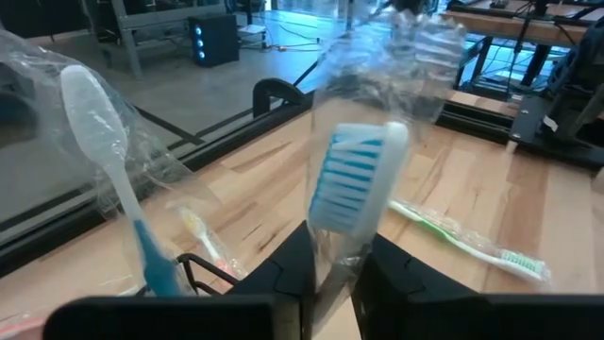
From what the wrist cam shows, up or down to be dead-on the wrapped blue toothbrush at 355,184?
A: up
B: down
A
